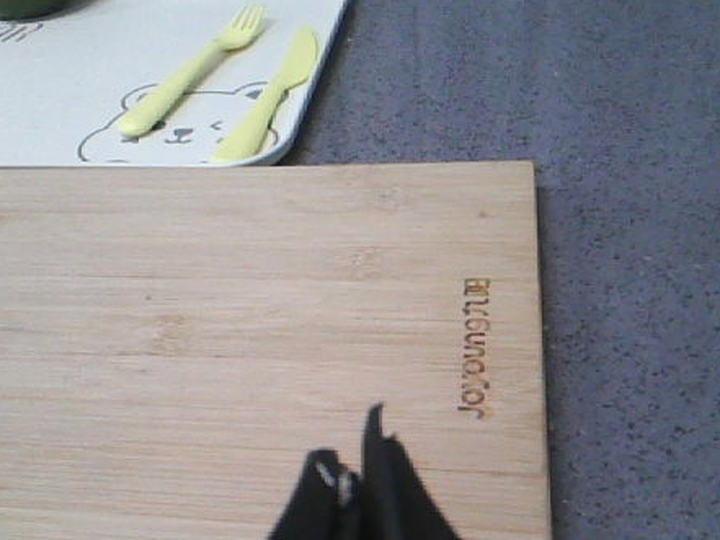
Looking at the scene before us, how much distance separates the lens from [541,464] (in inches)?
9.76

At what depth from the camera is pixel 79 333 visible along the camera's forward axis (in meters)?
0.31

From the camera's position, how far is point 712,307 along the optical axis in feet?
1.03

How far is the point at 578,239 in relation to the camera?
0.35 m

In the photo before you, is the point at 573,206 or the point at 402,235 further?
the point at 573,206

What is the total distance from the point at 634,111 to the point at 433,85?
113 mm

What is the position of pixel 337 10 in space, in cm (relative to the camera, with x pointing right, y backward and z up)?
(-1.5, -53.2, 17.0)

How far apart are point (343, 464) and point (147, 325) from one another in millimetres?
224

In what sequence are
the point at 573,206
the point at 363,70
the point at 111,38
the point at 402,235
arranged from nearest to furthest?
the point at 402,235 → the point at 573,206 → the point at 363,70 → the point at 111,38

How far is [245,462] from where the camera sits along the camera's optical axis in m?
0.26

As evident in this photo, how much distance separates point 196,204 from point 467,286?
0.14 m

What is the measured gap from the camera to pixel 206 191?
1.250 feet

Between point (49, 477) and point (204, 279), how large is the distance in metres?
0.10

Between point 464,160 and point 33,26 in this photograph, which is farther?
point 33,26

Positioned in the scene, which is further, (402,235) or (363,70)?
(363,70)

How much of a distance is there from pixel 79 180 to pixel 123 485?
19.3 cm

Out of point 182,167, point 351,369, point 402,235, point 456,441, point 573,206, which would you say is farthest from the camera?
point 182,167

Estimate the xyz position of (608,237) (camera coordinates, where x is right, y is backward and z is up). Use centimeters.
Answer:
(10.7, -35.3, 1.4)

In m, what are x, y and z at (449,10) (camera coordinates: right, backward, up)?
(0.060, -0.549, 0.175)

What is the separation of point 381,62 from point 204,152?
0.13 m

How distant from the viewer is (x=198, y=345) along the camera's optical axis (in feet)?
0.99

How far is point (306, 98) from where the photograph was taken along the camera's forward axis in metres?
0.45

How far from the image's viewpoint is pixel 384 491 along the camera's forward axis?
9.6 centimetres
